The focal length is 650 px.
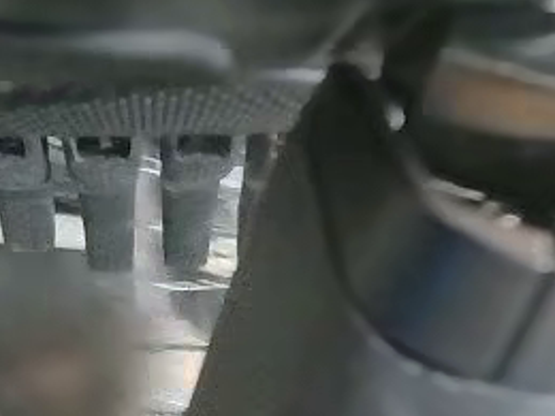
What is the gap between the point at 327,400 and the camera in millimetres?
56

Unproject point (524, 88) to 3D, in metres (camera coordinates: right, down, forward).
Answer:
(0.019, -0.009, 0.056)

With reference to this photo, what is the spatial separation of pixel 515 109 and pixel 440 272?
0.56 inches

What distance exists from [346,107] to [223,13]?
0.044ft

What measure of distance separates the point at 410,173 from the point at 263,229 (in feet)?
0.065

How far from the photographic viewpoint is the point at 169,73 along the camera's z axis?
0.066m

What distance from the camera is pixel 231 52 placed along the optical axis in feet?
0.208

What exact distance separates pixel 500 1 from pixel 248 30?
0.020m

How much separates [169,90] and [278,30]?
17 mm

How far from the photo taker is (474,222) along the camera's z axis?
51 millimetres

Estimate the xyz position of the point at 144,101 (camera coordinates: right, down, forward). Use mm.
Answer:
(-16, -12, 77)

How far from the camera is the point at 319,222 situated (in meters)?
0.060

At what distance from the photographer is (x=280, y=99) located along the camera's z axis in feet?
0.256

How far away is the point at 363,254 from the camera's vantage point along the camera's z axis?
0.181 feet

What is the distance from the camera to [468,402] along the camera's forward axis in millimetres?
54

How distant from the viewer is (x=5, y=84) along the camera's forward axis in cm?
6.9

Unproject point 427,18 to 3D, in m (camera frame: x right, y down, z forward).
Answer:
(0.012, -0.015, 0.058)
